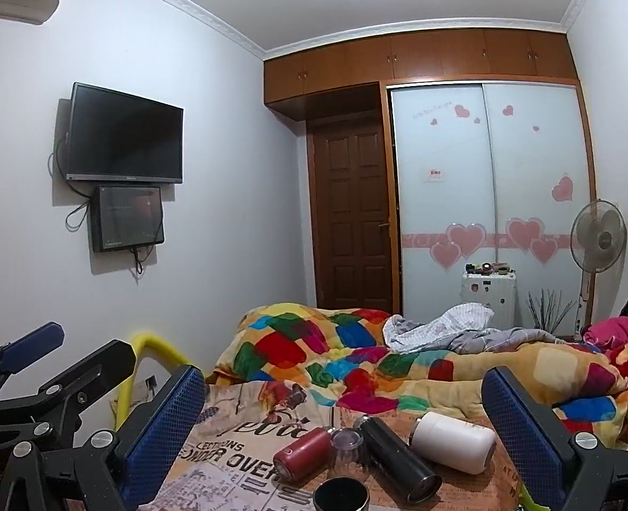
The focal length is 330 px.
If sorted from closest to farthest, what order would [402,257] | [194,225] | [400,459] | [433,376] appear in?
[400,459], [433,376], [194,225], [402,257]

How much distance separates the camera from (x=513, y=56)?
1.80 metres

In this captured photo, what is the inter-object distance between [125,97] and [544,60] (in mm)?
2739

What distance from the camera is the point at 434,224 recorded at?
225.9 centimetres

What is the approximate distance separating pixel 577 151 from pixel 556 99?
0.42m

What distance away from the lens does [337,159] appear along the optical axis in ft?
10.27

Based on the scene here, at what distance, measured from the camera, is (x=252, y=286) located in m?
2.48

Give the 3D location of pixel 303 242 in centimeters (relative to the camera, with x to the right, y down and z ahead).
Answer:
(-11.1, -13.2, 334.0)

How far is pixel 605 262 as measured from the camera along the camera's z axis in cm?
134.2

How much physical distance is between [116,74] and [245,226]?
1.45 metres

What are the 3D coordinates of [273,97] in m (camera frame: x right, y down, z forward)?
(-0.365, -1.366, 2.612)

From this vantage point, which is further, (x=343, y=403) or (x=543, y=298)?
(x=543, y=298)

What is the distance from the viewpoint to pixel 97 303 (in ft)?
4.13

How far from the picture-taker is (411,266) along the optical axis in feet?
7.73

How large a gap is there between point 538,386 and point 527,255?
5.397ft

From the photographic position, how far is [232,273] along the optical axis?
225.3 centimetres

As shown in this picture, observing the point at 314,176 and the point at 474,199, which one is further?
the point at 314,176

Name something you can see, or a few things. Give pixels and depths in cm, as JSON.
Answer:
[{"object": "red flask", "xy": [300, 455], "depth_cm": 47.8}]
